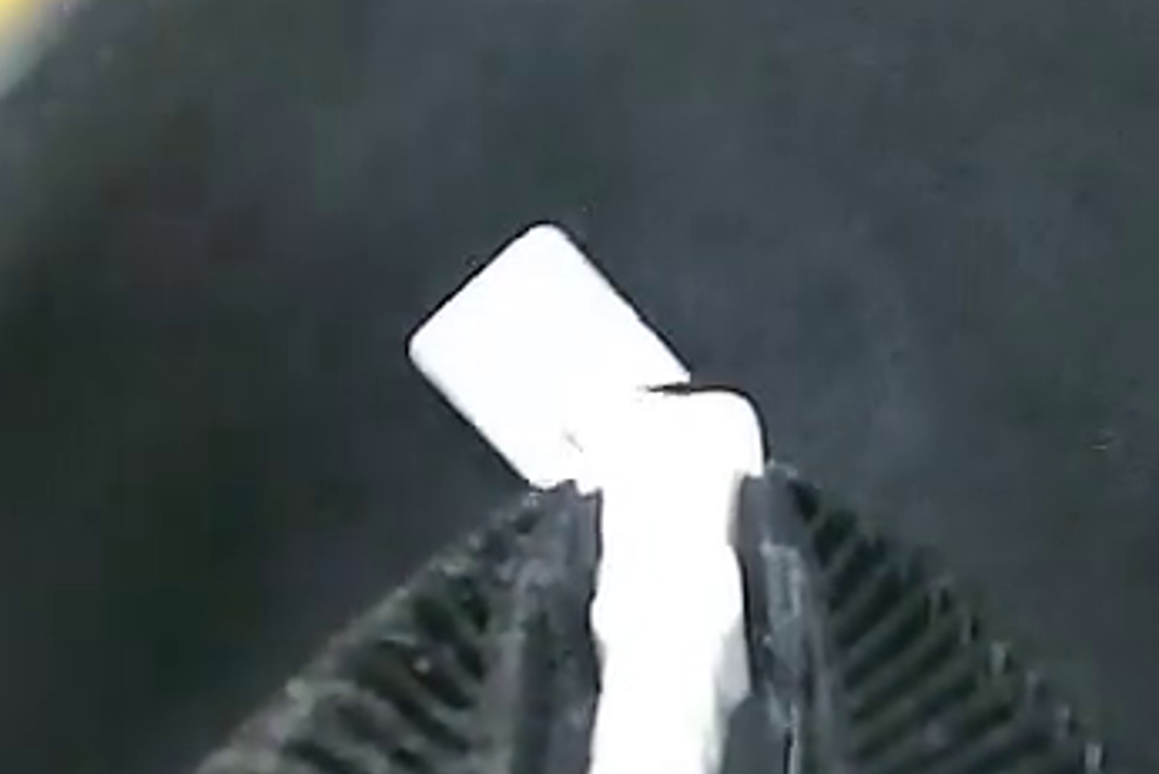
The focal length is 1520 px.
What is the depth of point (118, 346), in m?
0.26
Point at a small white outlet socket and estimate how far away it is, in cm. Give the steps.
Pixel: (524, 340)
Edge pixels: (479, 432), (618, 292)
Apparent size = sqrt((618 - 479)**2 + (432 - 292)**2) = 197 px
Physical size ~ 3.3 cm
Depth = focal length * physical size / apparent size = 1520 * 3.3 / 197 = 25.5 cm
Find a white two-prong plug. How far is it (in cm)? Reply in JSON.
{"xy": [668, 604], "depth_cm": 12.2}
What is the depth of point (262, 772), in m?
0.09
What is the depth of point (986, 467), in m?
0.27
